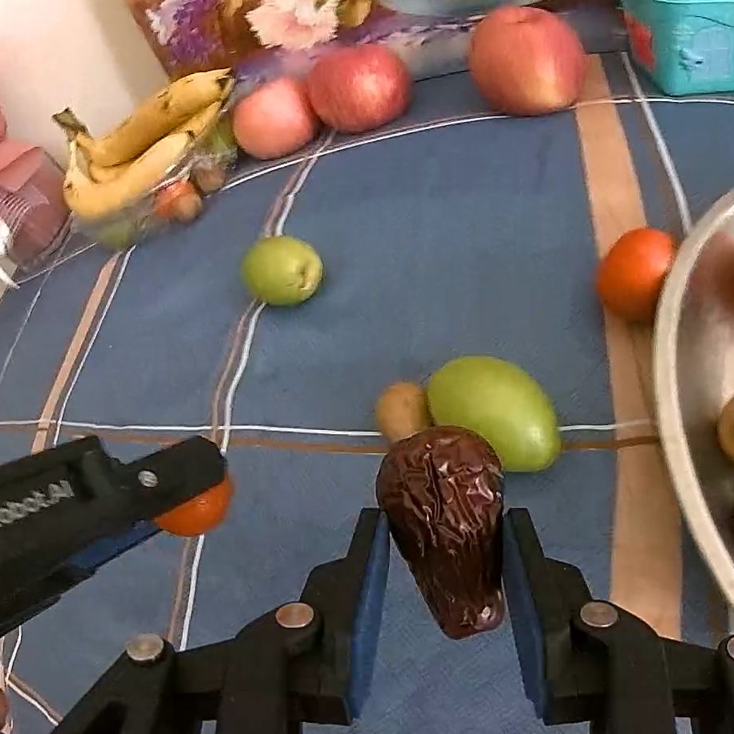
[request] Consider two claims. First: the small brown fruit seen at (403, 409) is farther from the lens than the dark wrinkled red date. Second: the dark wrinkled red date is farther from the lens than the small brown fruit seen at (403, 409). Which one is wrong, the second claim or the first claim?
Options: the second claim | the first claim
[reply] the second claim
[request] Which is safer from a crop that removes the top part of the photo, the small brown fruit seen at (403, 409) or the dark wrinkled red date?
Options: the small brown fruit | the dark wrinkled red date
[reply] the dark wrinkled red date
